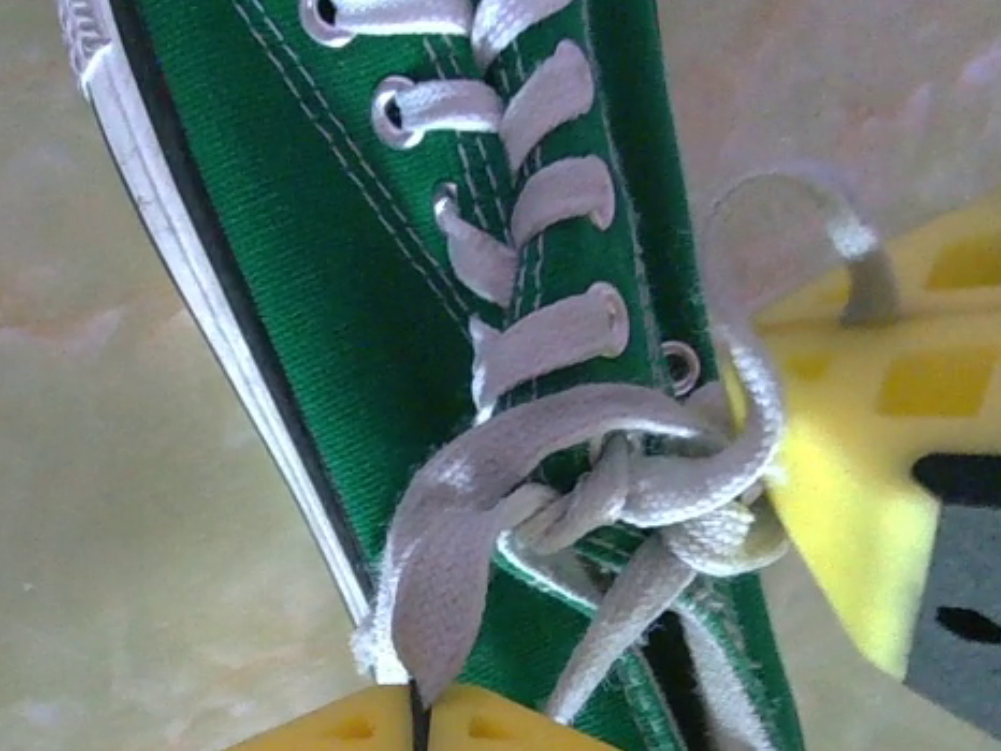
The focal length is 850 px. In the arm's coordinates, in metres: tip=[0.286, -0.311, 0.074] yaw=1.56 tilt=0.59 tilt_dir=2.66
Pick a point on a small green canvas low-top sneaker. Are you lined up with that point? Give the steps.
Small green canvas low-top sneaker: pixel (385, 116)
Spot straight below the gripper: (340, 595)
Offset right in the image ≈ 0.002 m
Offset up in the image ≈ 0.074 m
Image right, in the arm's axes = (cos(yaw), sin(yaw)) = (cos(1.56), sin(1.56)) = (0.011, 1.000)
Image up, in the arm's axes = (-sin(yaw), cos(yaw)) = (-1.000, 0.011)
Move = offset right × image right + offset up × image up = 0.002 × (0.011, 1.000) + 0.074 × (-1.000, 0.011) = (-0.074, 0.003) m
New position = tip + move = (0.286, -0.311) + (-0.074, 0.003) = (0.212, -0.308) m
Length of the move = √((-0.074)² + 0.003²) = 0.074 m
Lined up (within 0.02 m)? 0.074 ≥ 0.02, so no
